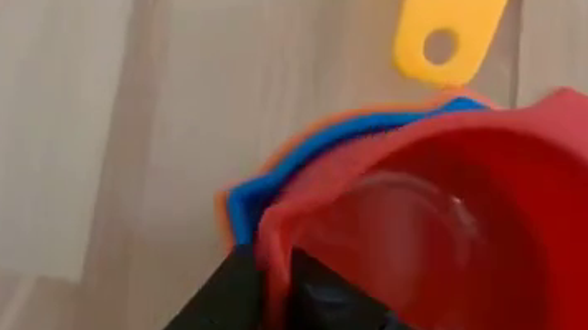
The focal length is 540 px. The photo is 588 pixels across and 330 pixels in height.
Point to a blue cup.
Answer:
(360, 131)

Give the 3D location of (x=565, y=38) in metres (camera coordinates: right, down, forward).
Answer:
(0.097, -0.045, 0.208)

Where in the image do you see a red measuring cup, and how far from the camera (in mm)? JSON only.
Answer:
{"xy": [474, 254], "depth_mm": 132}

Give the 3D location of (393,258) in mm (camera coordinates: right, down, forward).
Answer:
(23, 22, 130)

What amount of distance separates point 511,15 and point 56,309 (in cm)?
18.5

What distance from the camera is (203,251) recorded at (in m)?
0.165

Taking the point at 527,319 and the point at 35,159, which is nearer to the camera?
the point at 527,319

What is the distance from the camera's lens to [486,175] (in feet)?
0.403

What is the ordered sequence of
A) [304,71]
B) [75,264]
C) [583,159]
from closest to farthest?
[583,159] → [75,264] → [304,71]

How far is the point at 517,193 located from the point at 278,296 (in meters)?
0.061

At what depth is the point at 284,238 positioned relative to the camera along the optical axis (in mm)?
100

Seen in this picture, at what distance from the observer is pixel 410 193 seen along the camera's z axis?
13.0 centimetres

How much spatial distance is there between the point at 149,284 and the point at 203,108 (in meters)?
0.059

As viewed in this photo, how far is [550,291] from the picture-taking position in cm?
12.4

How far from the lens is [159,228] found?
0.163 metres

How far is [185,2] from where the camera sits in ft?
0.582

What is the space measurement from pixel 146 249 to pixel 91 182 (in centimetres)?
2.7

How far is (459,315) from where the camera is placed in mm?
131
